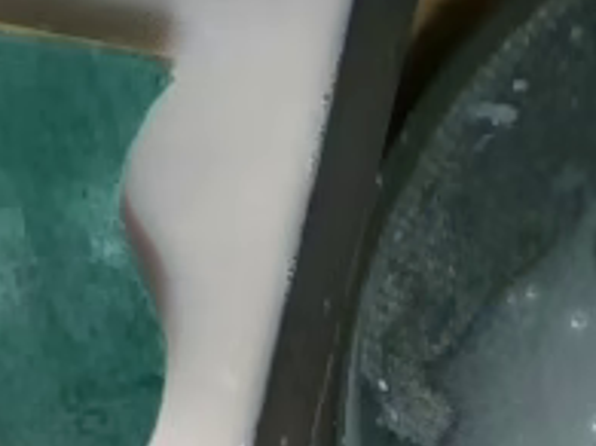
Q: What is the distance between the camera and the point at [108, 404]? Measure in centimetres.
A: 26.9 cm
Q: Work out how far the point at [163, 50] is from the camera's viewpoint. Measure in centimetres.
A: 28.2 cm
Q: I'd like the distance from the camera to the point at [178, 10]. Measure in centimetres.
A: 28.1 cm
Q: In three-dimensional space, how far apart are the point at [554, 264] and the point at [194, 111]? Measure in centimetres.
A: 12.2 cm
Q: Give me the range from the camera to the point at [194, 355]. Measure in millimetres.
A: 300 mm
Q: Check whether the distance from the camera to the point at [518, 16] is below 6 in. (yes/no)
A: No
